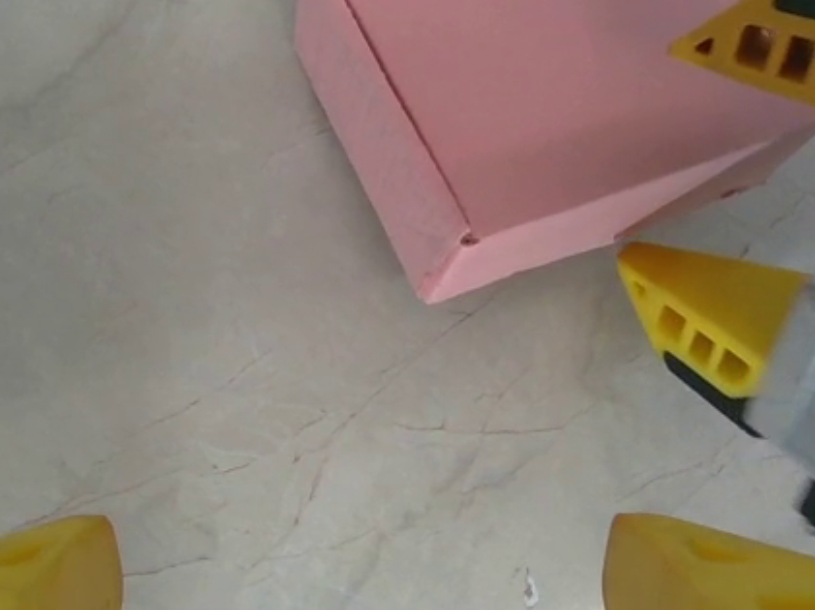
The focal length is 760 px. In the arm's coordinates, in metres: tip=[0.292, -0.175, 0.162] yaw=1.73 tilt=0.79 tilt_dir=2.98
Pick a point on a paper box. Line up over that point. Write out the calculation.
Paper box: at (521, 93)
Going straight down, the gripper lands at: (214, 519)
Error right in the picture ≈ 0.078 m
Error up in the picture ≈ 0.120 m
Picture right, in the arm's axes = (cos(yaw), sin(yaw)) = (cos(1.73), sin(1.73)) = (-0.159, 0.987)
Picture up, in the arm's axes = (-sin(yaw), cos(yaw)) = (-0.987, -0.159)
Move = error right × picture right + error up × picture up = 0.078 × (-0.159, 0.987) + 0.120 × (-0.987, -0.159) = (-0.131, 0.058) m
New position = tip + move = (0.292, -0.175) + (-0.131, 0.058) = (0.161, -0.117) m
Length of the move = √((-0.131)² + 0.058²) = 0.143 m
Already lined up (within 0.02 m)? 0.143 ≥ 0.02, so no
